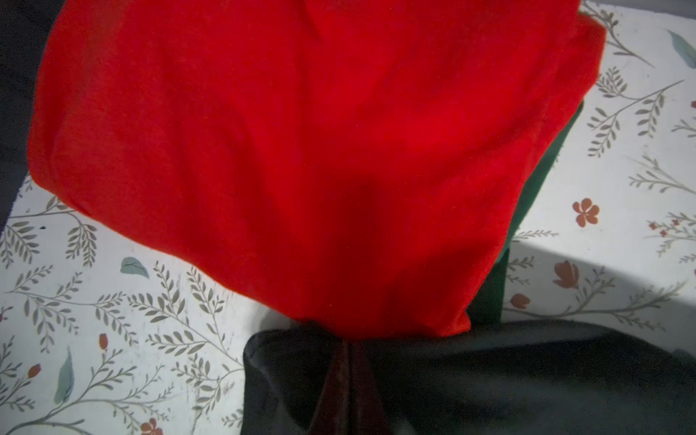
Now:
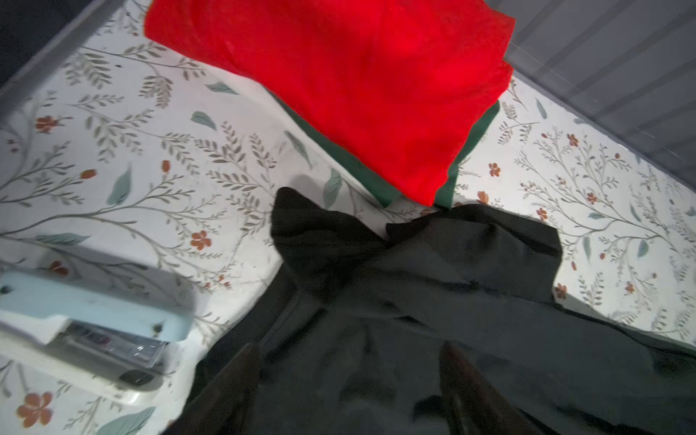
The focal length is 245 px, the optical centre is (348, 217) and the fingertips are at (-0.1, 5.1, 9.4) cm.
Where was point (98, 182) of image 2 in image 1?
[44, 378]
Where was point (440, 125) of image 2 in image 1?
[446, 229]
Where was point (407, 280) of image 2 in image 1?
out of view
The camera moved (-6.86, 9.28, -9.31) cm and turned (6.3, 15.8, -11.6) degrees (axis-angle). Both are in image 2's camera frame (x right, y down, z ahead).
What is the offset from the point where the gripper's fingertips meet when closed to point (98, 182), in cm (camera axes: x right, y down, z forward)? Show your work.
Same point in image 1: (44, 378)
Lens distortion: small
With the camera's turn undone = (44, 378) rotated by (-6.3, -15.8, 11.6) degrees = (-356, 421)
Disparity in x = -356 - 98 = -454 px
Pixels from centre = -356 - 348 = -704 px
Depth = (focal length * move right - pixels from centre * move ahead) / disparity = (245 * (-6.86) - (-704) * (-9.31)) / (-454) = (-1680.7 - 6554.24) / (-454) = -8234.94 / (-454) = 18.1 cm
Right of the camera: about -18.5 cm
Down from the camera: about -2.4 cm
Offset = (right, down, depth) - fingertips = (-18.5, -2.4, 18.1) - (-0.1, 5.1, 9.4) = (-18.4, -7.5, 8.7) cm
Is that point where the fingertips would close? no
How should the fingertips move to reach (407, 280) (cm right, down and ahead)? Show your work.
Same point in image 1: out of view, so can't triangulate
Depth: about 16.3 cm
Right of the camera: about 3.9 cm
Down from the camera: about 3.9 cm
Offset = (right, down, depth) - fingertips = (3.9, 3.9, 16.3) - (-0.1, 5.1, 9.4) = (4.0, -1.2, 6.9) cm
Is that point where the fingertips would close? no
